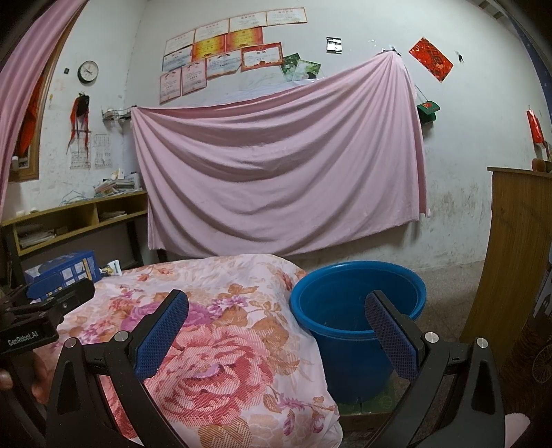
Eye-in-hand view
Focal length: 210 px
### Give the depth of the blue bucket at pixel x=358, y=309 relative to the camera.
19.3 in

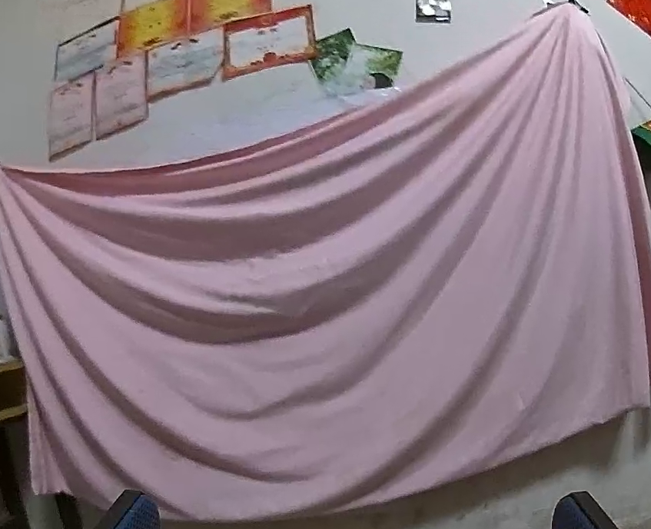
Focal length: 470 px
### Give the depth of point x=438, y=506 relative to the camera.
42.8 in

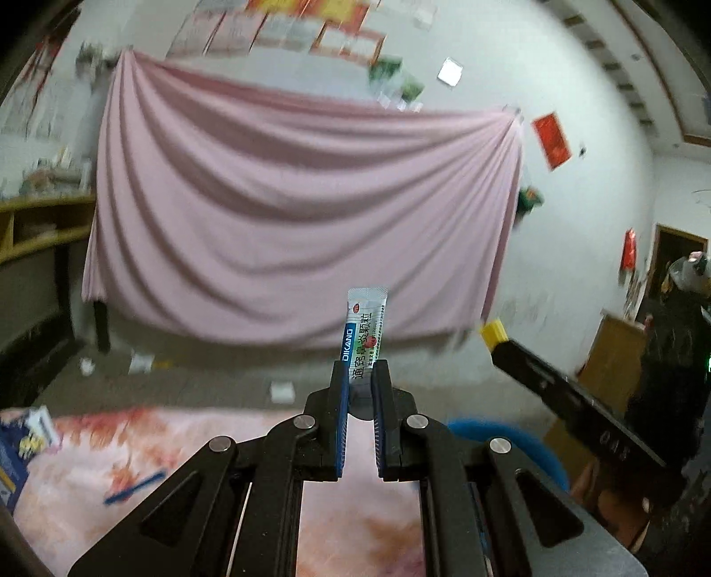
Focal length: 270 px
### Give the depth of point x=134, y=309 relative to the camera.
30.5 in

